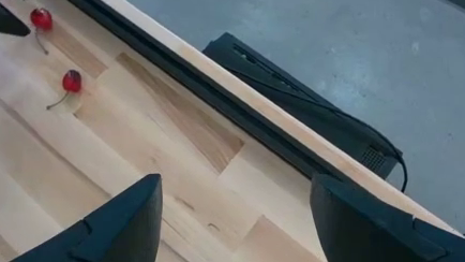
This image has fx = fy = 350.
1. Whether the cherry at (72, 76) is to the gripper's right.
no
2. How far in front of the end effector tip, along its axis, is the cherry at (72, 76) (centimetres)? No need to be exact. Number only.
27
